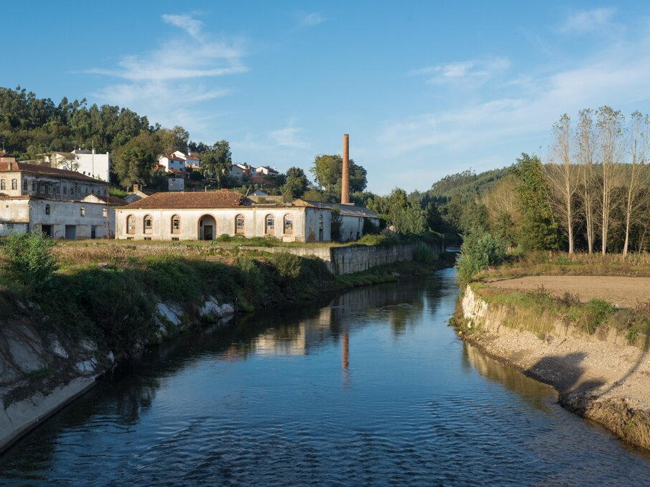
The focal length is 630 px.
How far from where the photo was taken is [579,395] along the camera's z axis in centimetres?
2030

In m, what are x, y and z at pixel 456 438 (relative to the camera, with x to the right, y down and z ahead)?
(3.69, 5.45, 17.69)

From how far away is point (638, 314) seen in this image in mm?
23304

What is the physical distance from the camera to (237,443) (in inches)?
676

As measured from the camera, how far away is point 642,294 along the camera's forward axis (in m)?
33.0

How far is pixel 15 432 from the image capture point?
669 inches

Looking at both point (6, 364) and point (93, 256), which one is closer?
point (6, 364)

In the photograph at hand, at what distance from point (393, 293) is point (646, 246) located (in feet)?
76.8

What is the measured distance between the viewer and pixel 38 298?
945 inches

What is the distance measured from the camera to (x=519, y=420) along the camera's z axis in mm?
19213

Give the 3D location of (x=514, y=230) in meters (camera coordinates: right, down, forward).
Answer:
(19.45, -1.31, 65.00)

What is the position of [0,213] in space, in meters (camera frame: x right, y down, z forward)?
(-33.29, -3.07, 63.70)

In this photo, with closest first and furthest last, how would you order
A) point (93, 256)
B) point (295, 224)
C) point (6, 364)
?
point (6, 364)
point (93, 256)
point (295, 224)

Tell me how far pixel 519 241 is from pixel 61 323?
145 ft

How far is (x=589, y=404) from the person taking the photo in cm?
1945

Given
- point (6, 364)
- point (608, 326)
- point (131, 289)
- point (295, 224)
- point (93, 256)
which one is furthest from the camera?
point (295, 224)

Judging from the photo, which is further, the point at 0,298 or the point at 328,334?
the point at 328,334

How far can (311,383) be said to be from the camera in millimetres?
23510

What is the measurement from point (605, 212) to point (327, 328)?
28.8m

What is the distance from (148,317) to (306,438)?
15.2 meters

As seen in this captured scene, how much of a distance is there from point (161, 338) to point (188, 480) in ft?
54.9

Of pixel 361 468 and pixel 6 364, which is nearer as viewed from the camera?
pixel 361 468

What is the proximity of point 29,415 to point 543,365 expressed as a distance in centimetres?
1823
